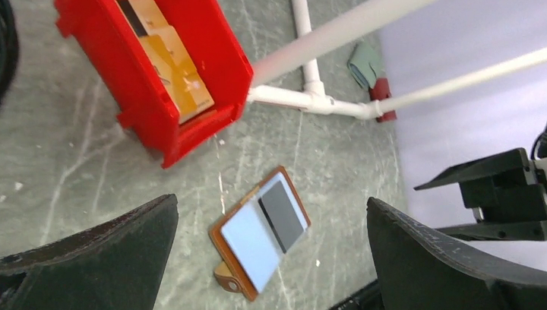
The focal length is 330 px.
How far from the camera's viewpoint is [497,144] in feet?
2.464

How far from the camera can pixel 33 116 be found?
26.5 cm

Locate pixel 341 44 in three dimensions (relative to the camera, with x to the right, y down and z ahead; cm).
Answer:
(6.4, -10.3, 30.7)

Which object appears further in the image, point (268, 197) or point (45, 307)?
point (268, 197)

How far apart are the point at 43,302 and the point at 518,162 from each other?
0.416 metres

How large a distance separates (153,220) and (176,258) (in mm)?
229

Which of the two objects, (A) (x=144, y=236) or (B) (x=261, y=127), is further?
(B) (x=261, y=127)

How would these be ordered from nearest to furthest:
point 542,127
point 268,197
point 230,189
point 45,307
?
point 45,307 < point 230,189 < point 268,197 < point 542,127

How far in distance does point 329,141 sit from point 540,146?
1.000 feet

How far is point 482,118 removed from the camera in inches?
30.42

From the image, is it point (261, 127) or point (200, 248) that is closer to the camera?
point (200, 248)

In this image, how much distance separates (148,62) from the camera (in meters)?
0.260

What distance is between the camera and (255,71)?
1.192 ft

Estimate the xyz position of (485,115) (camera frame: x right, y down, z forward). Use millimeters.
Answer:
(509, -94, 770)

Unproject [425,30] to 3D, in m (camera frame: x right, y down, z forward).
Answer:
(0.405, -0.334, 0.868)

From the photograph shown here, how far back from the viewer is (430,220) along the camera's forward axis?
841mm

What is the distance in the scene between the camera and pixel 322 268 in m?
0.508

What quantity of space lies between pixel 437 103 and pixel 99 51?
0.801 meters

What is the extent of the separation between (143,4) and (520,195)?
0.449 meters

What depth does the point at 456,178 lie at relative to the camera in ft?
1.272

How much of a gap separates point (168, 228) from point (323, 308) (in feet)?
1.384

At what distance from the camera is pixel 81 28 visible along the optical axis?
28.3 cm

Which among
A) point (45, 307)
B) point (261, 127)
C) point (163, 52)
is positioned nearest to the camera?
point (45, 307)
